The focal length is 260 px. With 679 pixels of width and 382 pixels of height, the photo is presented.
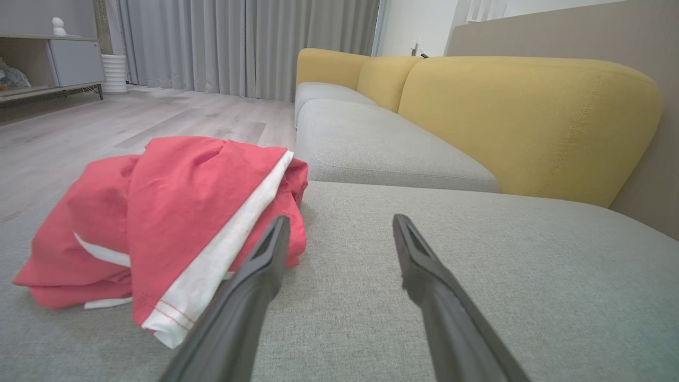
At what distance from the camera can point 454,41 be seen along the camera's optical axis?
1613mm

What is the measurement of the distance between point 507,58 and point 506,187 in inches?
19.54

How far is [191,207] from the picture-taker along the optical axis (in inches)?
6.70

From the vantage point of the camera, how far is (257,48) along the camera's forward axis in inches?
121.87

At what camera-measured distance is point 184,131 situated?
5.696ft

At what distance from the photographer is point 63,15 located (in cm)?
198.2

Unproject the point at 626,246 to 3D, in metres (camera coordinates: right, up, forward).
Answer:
(0.428, -0.065, 0.367)

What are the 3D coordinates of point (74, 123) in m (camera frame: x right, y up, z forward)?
(-1.683, 0.503, 1.556)

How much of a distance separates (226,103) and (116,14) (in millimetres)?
1556

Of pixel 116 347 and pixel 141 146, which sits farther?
pixel 141 146

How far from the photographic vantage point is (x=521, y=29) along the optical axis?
1.13m

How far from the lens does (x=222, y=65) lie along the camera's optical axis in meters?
3.11

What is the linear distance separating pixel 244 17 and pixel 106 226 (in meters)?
3.65

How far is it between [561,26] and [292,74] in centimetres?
294.0

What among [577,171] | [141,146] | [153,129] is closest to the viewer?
[577,171]

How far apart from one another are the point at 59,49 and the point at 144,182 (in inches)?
101.46

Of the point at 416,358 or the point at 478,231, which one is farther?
the point at 478,231

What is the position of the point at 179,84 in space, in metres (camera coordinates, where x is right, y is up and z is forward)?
(-1.965, 1.461, 3.111)

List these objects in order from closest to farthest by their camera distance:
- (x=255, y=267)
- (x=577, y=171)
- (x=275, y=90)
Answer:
1. (x=255, y=267)
2. (x=577, y=171)
3. (x=275, y=90)

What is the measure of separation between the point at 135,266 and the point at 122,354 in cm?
6.2

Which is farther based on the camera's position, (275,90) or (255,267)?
(275,90)

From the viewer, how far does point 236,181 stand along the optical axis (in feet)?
0.66

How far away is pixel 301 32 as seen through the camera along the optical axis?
310.2 cm
